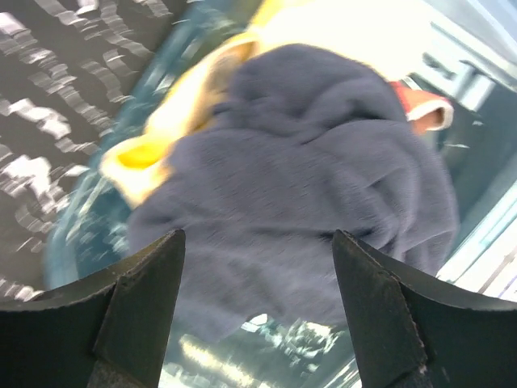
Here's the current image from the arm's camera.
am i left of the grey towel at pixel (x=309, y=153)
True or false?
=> True.
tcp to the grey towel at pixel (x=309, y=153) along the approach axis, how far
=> 5.0 cm.
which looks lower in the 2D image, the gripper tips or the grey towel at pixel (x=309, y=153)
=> The gripper tips.
